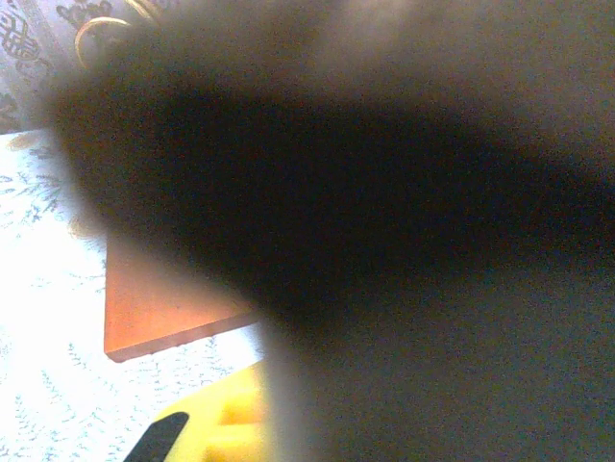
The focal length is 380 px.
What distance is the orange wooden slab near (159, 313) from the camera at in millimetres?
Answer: 243 mm
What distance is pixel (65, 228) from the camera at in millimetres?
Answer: 313 mm
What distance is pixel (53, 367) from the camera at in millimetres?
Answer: 240 mm
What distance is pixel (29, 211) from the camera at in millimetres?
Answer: 327 mm
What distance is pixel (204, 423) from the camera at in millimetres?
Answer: 61 mm
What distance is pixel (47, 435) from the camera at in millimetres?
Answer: 215 mm
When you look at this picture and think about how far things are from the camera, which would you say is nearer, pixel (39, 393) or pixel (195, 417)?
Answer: pixel (195, 417)
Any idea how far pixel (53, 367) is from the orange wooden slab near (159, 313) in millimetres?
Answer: 76 mm
